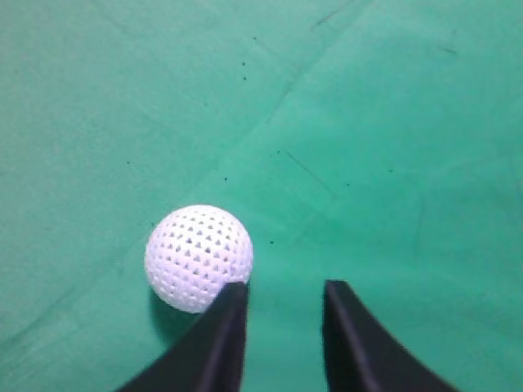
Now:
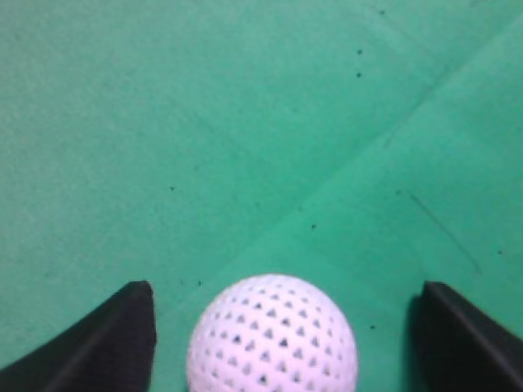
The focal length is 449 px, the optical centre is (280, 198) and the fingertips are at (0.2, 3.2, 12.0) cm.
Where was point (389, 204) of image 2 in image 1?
[273, 160]
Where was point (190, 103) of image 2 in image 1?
[135, 105]
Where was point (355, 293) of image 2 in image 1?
[257, 220]
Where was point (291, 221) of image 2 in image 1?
[210, 177]
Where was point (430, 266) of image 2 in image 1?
[304, 198]
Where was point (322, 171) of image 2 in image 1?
[228, 142]
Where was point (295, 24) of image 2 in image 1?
[200, 49]
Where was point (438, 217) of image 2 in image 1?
[305, 165]
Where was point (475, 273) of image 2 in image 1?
[333, 200]
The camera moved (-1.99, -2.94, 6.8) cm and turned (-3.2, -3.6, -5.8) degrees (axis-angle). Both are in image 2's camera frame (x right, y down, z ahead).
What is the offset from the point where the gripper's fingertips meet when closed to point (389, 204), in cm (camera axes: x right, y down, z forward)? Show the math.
In image 1: (273, 160)
Lens distortion: small
Corrected for the turn = (273, 160) rotated by (3.2, 3.6, 5.8) degrees = (306, 135)
Shift in x = 306 − 389 = -83 px
Pixels from centre = 306 − 280 = 26 px
Depth = (focal length × move right − pixels from centre × move ahead) ÷ shift = (449 × (-1.99) − 26 × 6.8) ÷ (-83) = (-893.51 − 176.8) ÷ (-83) = -1070.31 ÷ (-83) = 12.9 cm
Right of the camera = (x − centre x) × depth ÷ focal length = (389 − 280) × 12.9 ÷ 449 = 3.1 cm
Down from the camera = (y − centre y) × depth ÷ focal length = (204 − 198) × 12.9 ÷ 449 = 0.2 cm
Offset = (right, down, depth) − fingertips = (3.1, 0.2, 12.9) − (0.2, 3.2, 12.0) = (2.9, -3.0, 0.9) cm
Would the fingertips close on that exact spot? no
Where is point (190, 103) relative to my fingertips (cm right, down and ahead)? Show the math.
In image 1: (135, 105)
Lens distortion: small
Corrected for the turn = (135, 105) rotated by (3.2, 3.6, 5.8) degrees = (175, 68)
Shift in y = 68 − 103 = -35 px
Pixels from centre = 68 − 198 = -130 px
Depth = (focal length × move down − pixels from centre × move ahead) ÷ shift = (449 × (-2.94) − (-130) × 6.8) ÷ (-35) = (-1320.06 − (-884)) ÷ (-35) = -436.06 ÷ (-35) = 12.5 cm
Right of the camera = (x − centre x) × depth ÷ focal length = (190 − 280) × 12.5 ÷ 449 = -2.5 cm
Down from the camera = (y − centre y) × depth ÷ focal length = (103 − 198) × 12.5 ÷ 449 = -2.6 cm
Offset = (right, down, depth) − fingertips = (-2.5, -2.6, 12.5) − (0.2, 3.2, 12.0) = (-2.7, -5.8, 0.5) cm
Would the fingertips close on that exact spot? no
